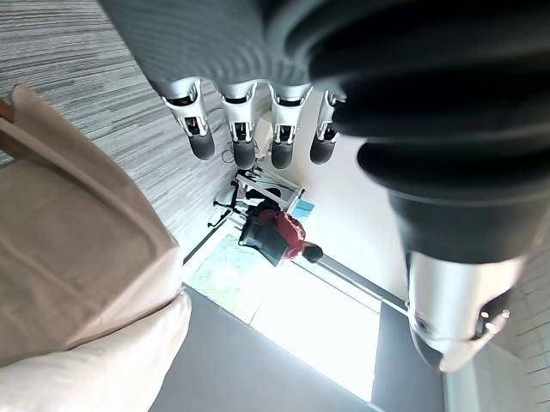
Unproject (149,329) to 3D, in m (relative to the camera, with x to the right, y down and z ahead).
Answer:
(-0.252, 0.205, 0.517)

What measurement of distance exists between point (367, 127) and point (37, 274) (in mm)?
505

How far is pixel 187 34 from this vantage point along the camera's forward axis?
6.3 cm

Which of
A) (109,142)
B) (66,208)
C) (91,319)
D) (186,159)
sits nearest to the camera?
(91,319)

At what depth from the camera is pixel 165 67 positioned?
0.246 ft

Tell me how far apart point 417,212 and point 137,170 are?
126.6 cm

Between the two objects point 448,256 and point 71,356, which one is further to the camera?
point 71,356

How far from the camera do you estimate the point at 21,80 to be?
2.016ft

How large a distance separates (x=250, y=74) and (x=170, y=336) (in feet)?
2.217

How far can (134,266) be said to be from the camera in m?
0.473

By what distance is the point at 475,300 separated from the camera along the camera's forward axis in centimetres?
9.2

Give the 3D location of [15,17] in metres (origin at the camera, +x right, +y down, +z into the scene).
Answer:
(-0.555, -0.429, 0.541)

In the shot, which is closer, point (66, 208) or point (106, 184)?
point (66, 208)

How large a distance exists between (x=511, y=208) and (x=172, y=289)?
645 mm

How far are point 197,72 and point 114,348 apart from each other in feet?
1.549

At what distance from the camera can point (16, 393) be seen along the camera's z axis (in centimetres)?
28.5

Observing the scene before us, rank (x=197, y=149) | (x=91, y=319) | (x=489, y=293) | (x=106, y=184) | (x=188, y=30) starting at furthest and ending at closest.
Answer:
(x=106, y=184), (x=91, y=319), (x=197, y=149), (x=489, y=293), (x=188, y=30)

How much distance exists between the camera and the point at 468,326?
0.344 ft

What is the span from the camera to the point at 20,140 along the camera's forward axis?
1.577ft

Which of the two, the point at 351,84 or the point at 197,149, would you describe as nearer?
the point at 351,84

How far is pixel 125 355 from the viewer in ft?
1.435

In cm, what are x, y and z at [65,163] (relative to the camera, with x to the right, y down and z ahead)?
(-39.7, -10.9, 49.8)

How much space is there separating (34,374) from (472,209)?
449 mm
